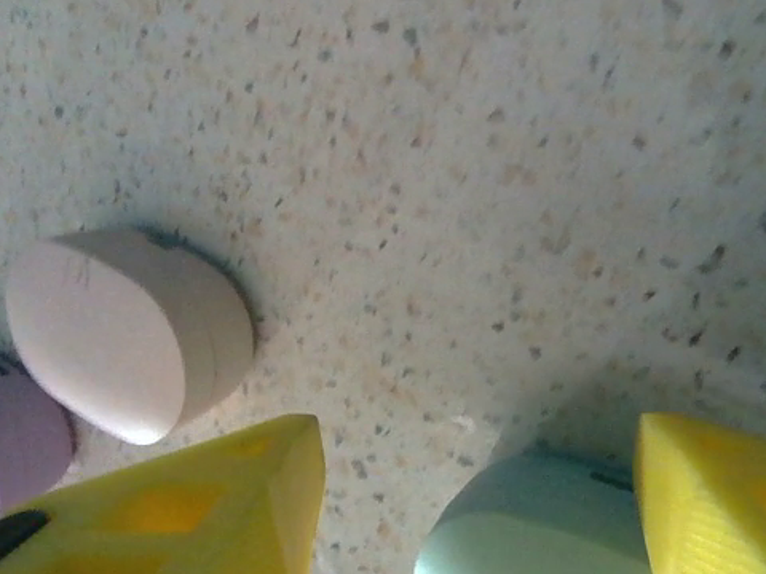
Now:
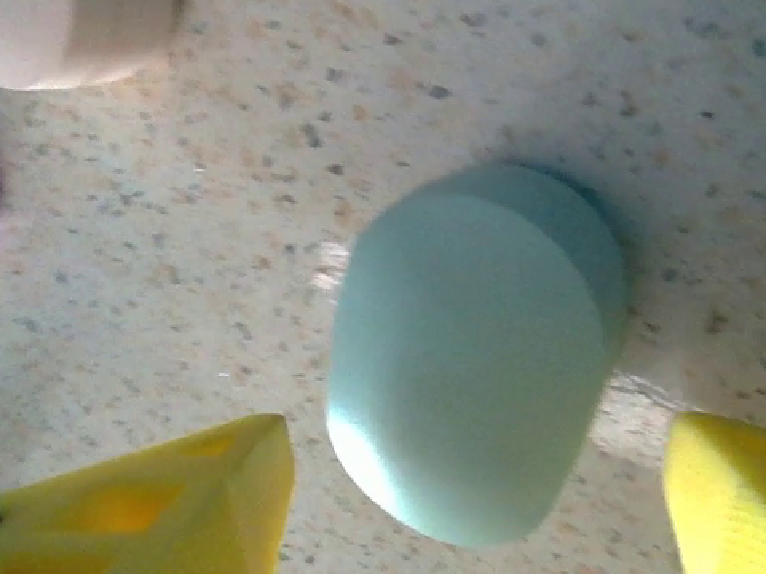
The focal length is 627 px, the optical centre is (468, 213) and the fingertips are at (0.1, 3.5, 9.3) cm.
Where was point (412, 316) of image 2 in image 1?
out of view
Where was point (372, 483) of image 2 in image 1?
out of view
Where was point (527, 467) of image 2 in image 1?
out of view
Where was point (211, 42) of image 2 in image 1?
[279, 383]
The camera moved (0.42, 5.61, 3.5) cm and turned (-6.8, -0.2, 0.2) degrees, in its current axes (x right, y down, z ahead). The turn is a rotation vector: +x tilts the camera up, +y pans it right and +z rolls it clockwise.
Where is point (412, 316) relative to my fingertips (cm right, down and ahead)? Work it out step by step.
Match in image 1: out of view, so can't triangulate
Depth ≈ 8.1 cm
Right of the camera = (x − centre x) × depth / focal length = (412 − 468) × 8.1 / 627 = -0.7 cm
Down from the camera = (y − centre y) × depth / focal length = (316 − 213) × 8.1 / 627 = 1.3 cm
From the fingertips = (right, down, depth) − fingertips = (-0.7, 1.3, 8.1) − (0.1, 3.5, 9.3) = (-0.8, -2.2, -1.2) cm
Would the fingertips close on that exact spot? no
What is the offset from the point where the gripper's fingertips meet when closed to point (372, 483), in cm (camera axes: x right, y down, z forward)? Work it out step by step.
Match in image 1: out of view, so can't triangulate
Depth ≈ 8.8 cm
Right of the camera = (x − centre x) × depth / focal length = (372 − 468) × 8.8 / 627 = -1.3 cm
Down from the camera = (y − centre y) × depth / focal length = (483 − 213) × 8.8 / 627 = 3.8 cm
From the fingertips = (right, down, depth) − fingertips = (-1.3, 3.8, 8.8) − (0.1, 3.5, 9.3) = (-1.4, 0.3, -0.5) cm
Would the fingertips close on that exact spot? yes
